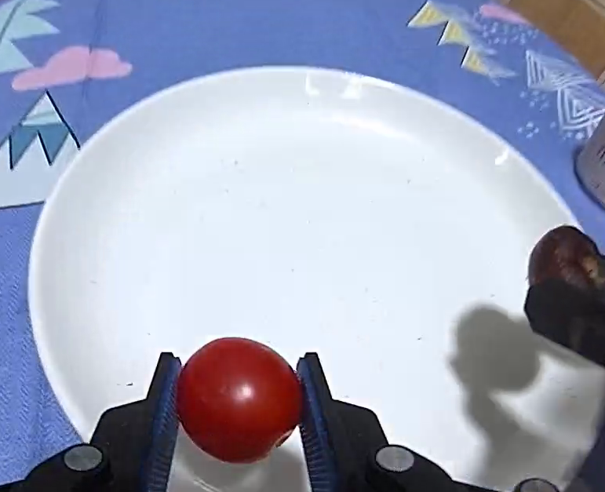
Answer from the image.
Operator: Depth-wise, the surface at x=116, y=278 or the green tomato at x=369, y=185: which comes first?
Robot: I don't see a green tomato.
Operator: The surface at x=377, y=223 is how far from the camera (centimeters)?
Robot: 24.4 cm
